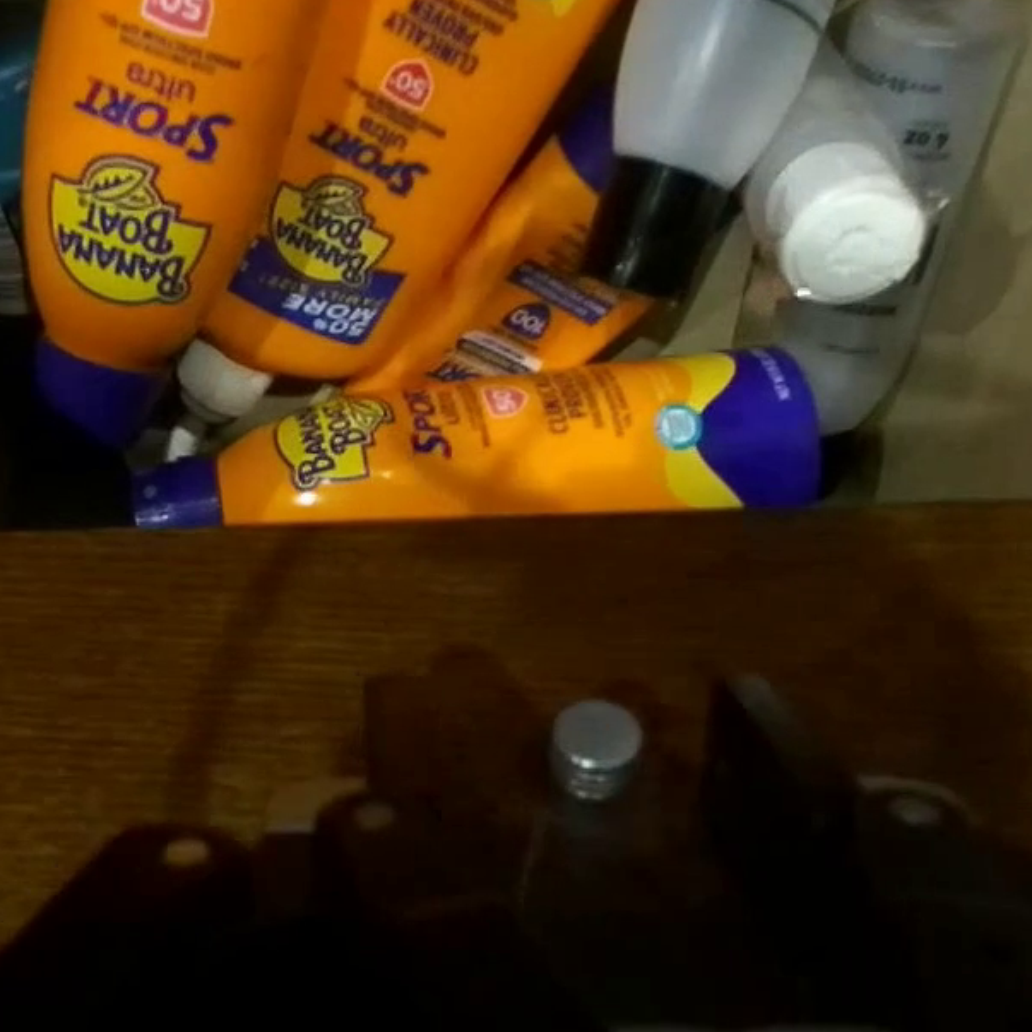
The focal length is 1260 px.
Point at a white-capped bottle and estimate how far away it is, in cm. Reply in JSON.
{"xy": [830, 202], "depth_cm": 26.3}
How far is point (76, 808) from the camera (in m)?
0.18
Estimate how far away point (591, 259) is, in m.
0.28
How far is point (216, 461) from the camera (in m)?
0.36
